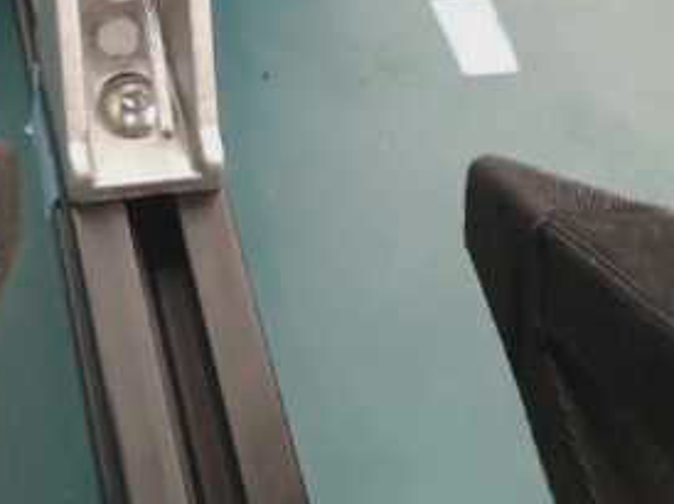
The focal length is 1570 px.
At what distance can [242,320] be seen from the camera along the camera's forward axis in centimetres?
17.9

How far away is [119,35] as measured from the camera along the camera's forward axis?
191 millimetres

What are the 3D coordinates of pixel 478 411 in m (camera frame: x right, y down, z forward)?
(0.020, 0.022, 0.223)

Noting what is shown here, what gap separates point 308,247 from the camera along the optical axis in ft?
0.771

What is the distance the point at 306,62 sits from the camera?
0.257 meters

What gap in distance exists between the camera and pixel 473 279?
0.777ft

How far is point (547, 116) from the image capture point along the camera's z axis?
25.8cm

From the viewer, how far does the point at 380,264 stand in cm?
23.5

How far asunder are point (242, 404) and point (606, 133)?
107mm

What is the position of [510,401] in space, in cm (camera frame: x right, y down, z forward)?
(2.4, 2.1, 22.5)

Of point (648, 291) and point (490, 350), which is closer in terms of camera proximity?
point (648, 291)

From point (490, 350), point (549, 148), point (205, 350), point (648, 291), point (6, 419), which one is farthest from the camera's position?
point (549, 148)

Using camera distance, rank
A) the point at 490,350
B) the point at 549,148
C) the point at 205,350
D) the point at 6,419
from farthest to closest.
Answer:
the point at 549,148
the point at 490,350
the point at 6,419
the point at 205,350

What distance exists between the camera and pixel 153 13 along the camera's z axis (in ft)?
0.629

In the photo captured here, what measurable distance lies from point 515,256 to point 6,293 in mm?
94

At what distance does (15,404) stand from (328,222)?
5.6 centimetres

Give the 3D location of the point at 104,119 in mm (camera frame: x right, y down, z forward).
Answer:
(-28, -16, 189)

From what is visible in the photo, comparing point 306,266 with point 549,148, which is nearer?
point 306,266

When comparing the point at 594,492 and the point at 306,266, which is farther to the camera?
the point at 306,266

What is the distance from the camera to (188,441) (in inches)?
6.83

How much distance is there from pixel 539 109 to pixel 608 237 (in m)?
0.131

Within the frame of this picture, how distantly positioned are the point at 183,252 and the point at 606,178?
9.0 centimetres

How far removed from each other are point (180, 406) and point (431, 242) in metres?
0.073
